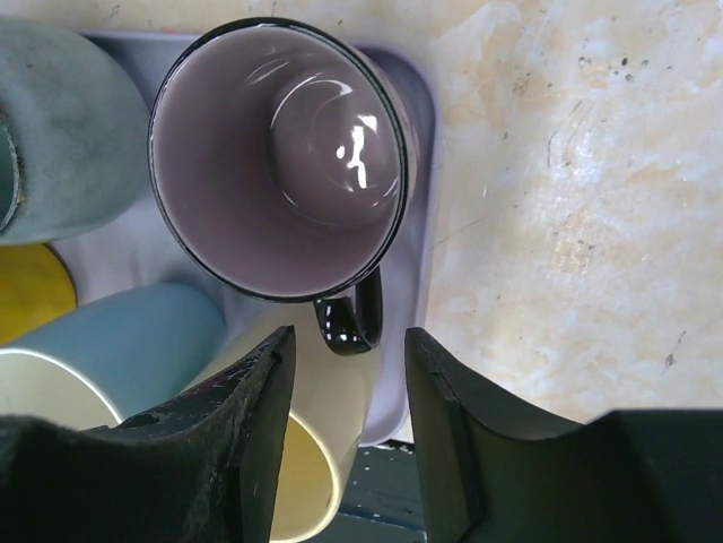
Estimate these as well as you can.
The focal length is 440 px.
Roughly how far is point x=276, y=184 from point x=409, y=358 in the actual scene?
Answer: ~12.1 cm
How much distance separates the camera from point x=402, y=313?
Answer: ~24.3 cm
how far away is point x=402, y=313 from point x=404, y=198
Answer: ~11.7 cm
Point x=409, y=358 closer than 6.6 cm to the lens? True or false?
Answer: False
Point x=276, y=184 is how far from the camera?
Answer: ~21.7 cm
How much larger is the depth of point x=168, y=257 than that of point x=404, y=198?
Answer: ~12.7 cm
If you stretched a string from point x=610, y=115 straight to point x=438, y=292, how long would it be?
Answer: ~11.4 cm
